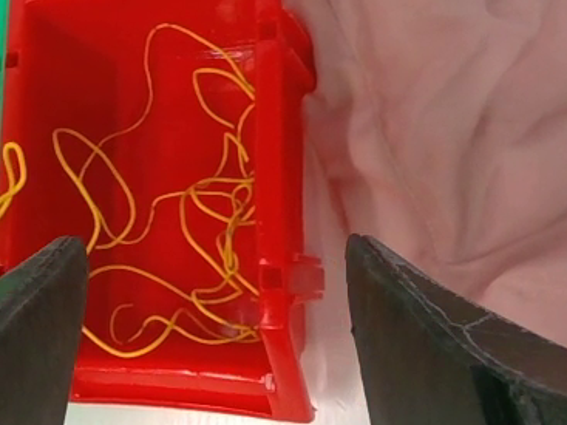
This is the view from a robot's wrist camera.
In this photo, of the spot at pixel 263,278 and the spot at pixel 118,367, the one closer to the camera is the spot at pixel 263,278.
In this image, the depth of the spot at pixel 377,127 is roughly 10.6 inches.
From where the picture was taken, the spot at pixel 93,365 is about 11.0 inches away.
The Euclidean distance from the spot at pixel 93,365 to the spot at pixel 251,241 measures 3.3 inches.
